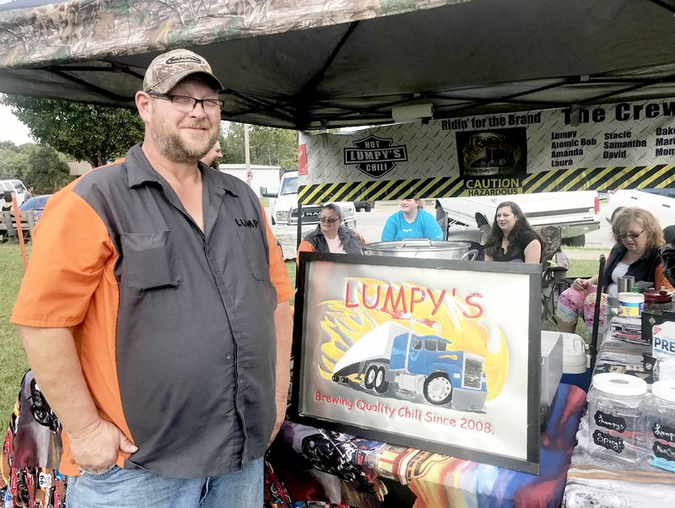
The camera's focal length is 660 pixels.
the plastic spice jar at (x=618, y=417) distance from lens: 1.5 metres
the camouflage baseball cap at (x=176, y=71) depth from viewpoint: 1.5 metres
further back: the point at (x=504, y=154) or the point at (x=412, y=340): the point at (x=504, y=154)
d(the camouflage baseball cap at (x=176, y=71), the woman wearing glasses at (x=332, y=235)): 3.5 metres
